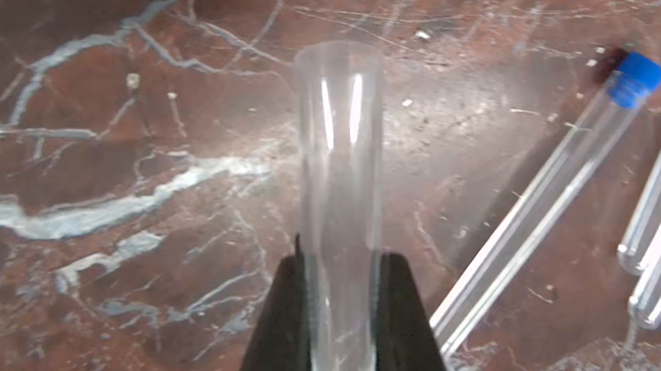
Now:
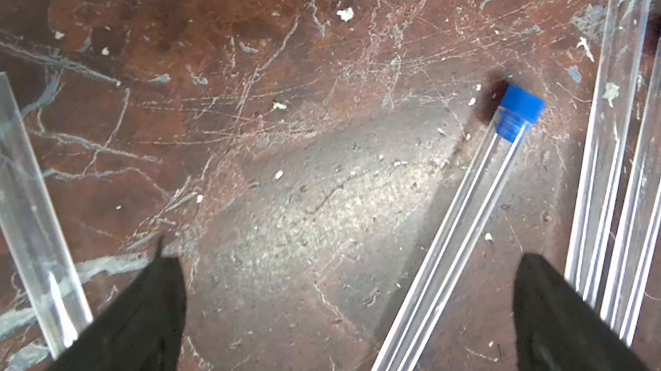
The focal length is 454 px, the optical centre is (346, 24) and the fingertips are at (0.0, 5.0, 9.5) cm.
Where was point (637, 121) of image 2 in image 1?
out of view
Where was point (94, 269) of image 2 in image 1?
[217, 167]
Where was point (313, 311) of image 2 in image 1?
[408, 237]
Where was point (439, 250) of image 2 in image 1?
[529, 198]
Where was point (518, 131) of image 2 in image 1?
[637, 100]
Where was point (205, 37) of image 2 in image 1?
out of view
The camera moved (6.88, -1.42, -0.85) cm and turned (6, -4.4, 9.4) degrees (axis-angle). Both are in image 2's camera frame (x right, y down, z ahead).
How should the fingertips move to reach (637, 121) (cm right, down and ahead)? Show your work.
Match in image 1: out of view, so can't triangulate
Depth ~ 21.0 cm
Right of the camera ~ 13.5 cm
Down from the camera ~ 4.2 cm
Offset = (right, down, depth) - fingertips = (13.5, 4.2, 21.0) - (0.0, 5.0, 9.5) = (13.5, -0.8, 11.5) cm
Between the fingers? no
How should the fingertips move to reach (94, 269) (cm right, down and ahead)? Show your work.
Match in image 1: (217, 167)
Lens distortion: small
Without the rotation = (217, 167) rotated by (-6, 4.4, -9.4) degrees = (279, 235)
Shift in x = 279 - 94 = 185 px
Pixels from centre = 279 - 346 = -67 px
Depth = (focal length * move right - pixels from centre * move ahead) / shift = (454 * 6.88 - (-67) * (-0.85)) / 185 = (3123.52 - 56.95) / 185 = 3066.57 / 185 = 16.6 cm
Right of the camera ~ -9.3 cm
Down from the camera ~ 8.5 cm
Offset = (right, down, depth) - fingertips = (-9.3, 8.5, 16.6) - (0.0, 5.0, 9.5) = (-9.3, 3.5, 7.1) cm
Between the fingers? no
